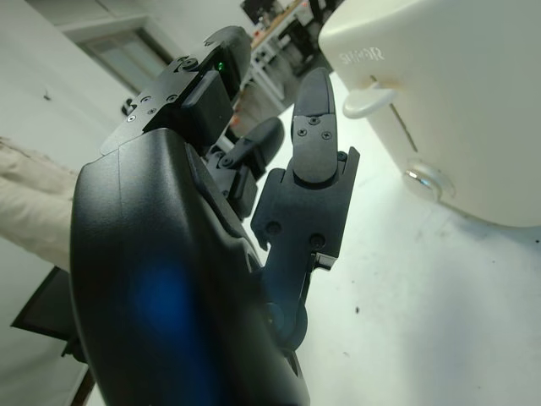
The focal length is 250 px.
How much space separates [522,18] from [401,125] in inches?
3.31

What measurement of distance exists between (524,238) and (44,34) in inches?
155.99

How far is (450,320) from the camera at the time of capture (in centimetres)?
17.3

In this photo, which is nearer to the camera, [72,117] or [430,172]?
[430,172]

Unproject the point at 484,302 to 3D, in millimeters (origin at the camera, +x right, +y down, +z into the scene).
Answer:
(149, 72, 166)

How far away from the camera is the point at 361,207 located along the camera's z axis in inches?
11.21

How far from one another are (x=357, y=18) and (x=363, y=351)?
23.2 cm

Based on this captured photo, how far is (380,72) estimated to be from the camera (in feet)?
0.485

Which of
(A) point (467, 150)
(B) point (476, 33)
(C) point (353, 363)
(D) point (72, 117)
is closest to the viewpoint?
(B) point (476, 33)

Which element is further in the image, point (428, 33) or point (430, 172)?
point (430, 172)

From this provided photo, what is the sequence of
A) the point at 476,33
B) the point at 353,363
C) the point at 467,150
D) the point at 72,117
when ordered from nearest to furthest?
the point at 476,33 < the point at 467,150 < the point at 353,363 < the point at 72,117

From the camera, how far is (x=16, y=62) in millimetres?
2356

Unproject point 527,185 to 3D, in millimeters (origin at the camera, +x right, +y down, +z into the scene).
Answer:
(154, -6, 143)

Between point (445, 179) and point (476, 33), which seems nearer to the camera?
point (476, 33)

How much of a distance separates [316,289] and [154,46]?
539.1 centimetres

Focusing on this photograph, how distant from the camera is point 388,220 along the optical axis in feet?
0.827

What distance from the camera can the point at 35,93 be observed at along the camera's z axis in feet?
8.001

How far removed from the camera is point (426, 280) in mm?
198

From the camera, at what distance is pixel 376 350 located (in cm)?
19.3

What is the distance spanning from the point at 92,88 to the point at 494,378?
12.395ft

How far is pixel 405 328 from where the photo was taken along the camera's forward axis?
7.43 inches

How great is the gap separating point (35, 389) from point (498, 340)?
2.796 m

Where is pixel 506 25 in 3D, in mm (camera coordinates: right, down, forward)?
(98, -69, 97)
